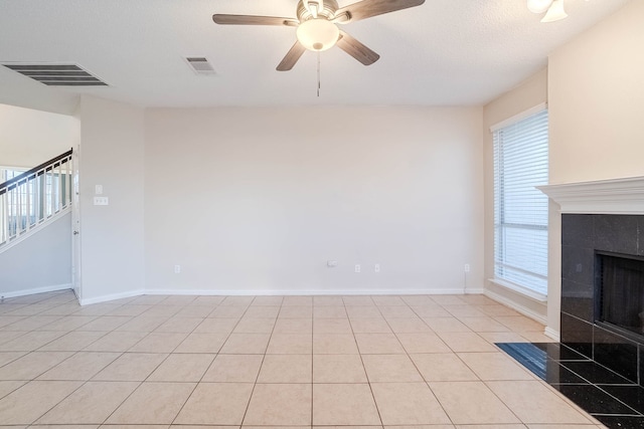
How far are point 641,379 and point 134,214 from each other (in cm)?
557

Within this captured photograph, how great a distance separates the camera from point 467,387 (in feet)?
6.73

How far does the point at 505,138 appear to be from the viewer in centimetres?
380

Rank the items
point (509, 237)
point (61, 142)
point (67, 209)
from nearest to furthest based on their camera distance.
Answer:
point (509, 237)
point (67, 209)
point (61, 142)

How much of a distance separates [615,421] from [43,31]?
499 centimetres

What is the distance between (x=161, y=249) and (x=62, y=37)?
108 inches

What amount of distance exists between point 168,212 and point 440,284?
416cm

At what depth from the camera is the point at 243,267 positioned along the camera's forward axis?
430 cm

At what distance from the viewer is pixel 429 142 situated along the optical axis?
4262mm

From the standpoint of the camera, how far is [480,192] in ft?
14.0

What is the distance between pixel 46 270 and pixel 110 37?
12.9ft

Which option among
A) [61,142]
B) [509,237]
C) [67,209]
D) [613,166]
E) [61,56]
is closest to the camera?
[613,166]

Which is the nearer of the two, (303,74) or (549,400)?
(549,400)

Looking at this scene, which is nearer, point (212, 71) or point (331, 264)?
point (212, 71)

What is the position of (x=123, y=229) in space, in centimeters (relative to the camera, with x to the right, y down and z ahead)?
(-283, 21, 413)

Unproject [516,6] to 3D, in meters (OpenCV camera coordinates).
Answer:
(1.47, -1.57, 2.19)

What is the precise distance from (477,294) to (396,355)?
236 centimetres

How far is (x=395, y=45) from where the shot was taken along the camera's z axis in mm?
2678

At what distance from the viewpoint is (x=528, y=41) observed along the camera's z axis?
8.59ft

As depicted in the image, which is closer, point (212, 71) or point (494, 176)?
point (212, 71)

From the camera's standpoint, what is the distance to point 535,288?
3.28 meters

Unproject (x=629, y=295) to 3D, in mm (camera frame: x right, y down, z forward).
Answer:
(2372, 629, 2240)

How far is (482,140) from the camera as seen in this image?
425 cm
